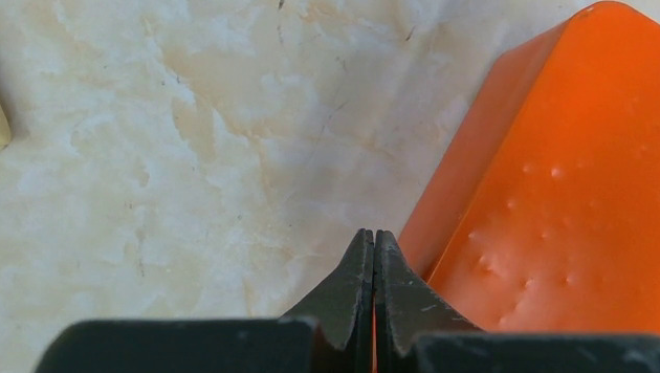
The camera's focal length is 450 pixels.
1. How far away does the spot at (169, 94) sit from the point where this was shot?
7.8 inches
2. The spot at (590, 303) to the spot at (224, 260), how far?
5.7 inches
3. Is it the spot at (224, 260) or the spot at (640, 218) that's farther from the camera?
The spot at (224, 260)
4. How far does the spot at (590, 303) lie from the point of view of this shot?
5.2 inches
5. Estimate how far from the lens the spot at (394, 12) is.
7.6 inches
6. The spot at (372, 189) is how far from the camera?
7.9 inches
